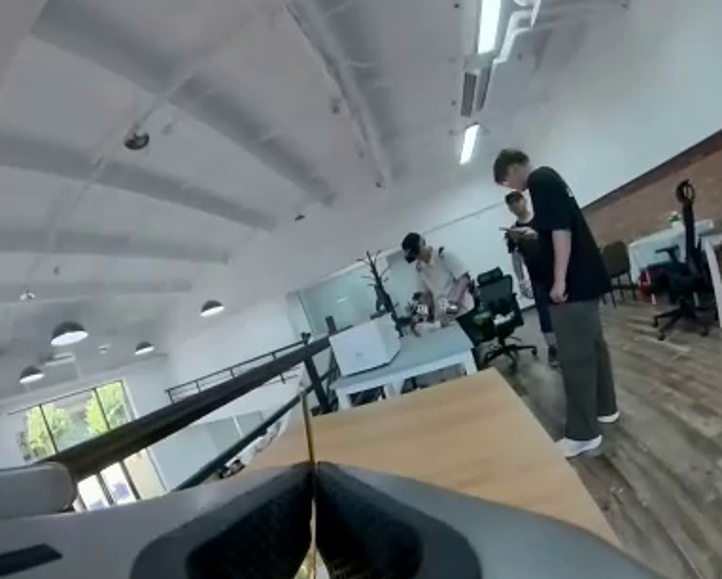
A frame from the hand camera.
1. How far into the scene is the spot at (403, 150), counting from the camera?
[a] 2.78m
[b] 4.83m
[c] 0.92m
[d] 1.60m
[b]
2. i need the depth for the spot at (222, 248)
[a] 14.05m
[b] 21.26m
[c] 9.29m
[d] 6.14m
[d]
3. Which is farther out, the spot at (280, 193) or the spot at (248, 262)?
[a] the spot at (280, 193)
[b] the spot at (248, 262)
[b]
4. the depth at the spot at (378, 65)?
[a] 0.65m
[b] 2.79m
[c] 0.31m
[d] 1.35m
[b]
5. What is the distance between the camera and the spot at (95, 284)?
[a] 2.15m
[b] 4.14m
[b]
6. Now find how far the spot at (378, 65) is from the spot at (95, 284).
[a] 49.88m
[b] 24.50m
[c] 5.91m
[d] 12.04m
[c]
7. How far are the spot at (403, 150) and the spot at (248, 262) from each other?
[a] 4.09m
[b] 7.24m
[a]
